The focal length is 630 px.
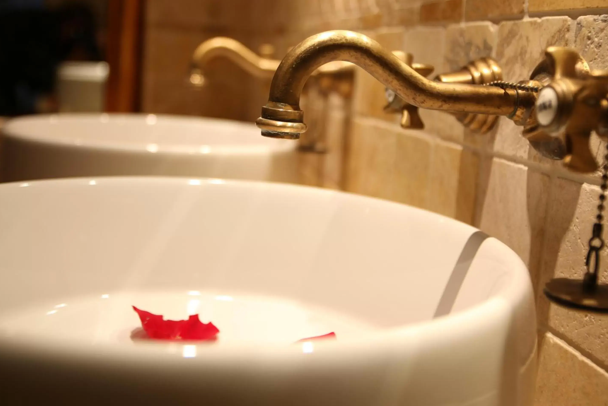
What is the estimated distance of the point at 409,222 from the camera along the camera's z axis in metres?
0.48

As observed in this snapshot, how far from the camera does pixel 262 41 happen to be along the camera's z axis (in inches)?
58.5

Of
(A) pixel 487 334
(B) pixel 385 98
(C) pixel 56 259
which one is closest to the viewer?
(A) pixel 487 334

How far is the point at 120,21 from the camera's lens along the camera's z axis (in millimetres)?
1602

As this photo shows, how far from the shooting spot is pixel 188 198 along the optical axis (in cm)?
57

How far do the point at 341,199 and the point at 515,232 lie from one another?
0.48 feet

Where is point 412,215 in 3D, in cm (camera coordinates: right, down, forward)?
(8, 1, 49)

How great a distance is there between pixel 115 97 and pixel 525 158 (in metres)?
1.34

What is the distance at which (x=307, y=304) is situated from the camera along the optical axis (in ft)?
1.79

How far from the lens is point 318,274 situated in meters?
0.55

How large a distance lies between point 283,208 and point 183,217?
91mm

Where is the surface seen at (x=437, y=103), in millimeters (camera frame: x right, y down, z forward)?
(87, -65, 408)

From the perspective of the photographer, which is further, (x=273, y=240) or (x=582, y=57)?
(x=273, y=240)

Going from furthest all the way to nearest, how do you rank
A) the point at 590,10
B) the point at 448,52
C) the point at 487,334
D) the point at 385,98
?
1. the point at 385,98
2. the point at 448,52
3. the point at 590,10
4. the point at 487,334

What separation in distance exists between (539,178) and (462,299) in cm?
13

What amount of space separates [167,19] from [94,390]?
1.46 metres

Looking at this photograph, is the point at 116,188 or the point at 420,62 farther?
the point at 420,62

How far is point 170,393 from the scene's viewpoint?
227mm

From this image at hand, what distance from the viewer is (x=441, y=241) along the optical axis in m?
0.45

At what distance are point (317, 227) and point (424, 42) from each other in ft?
1.00

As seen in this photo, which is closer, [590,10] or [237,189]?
[590,10]

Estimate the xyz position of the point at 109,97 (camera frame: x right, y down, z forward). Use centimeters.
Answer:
(-51, -28, 165)

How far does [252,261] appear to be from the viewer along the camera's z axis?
0.57 meters
